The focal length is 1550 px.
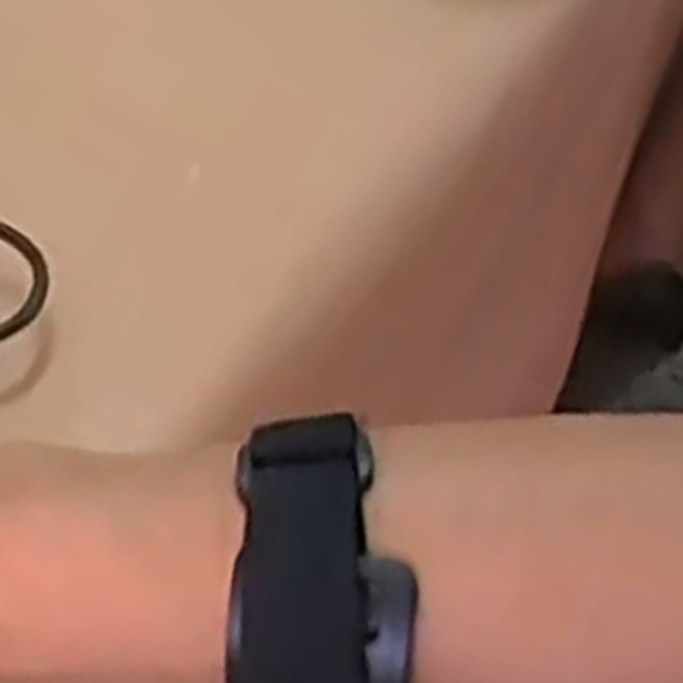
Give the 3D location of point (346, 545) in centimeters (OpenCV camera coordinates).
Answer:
(0.1, 3.9, 30.4)

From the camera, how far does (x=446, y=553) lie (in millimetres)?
305

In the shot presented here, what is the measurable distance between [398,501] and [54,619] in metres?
0.07

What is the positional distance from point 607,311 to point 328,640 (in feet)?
4.21

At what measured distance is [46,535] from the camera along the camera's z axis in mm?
318

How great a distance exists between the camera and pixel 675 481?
0.998 ft

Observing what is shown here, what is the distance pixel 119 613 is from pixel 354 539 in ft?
0.16

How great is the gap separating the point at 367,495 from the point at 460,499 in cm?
1.8

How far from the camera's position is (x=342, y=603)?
0.30 meters

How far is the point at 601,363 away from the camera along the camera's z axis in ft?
5.22

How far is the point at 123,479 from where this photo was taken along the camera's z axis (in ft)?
1.09

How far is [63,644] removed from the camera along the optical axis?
314mm

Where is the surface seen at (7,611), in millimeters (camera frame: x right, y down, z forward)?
(-67, 54, 312)

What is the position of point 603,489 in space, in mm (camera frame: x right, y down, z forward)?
(50, 28, 305)

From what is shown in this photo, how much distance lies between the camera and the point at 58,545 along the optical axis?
1.039ft

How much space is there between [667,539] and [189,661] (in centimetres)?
9.7

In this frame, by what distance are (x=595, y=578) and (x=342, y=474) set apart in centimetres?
5.3

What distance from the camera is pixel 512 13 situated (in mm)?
675
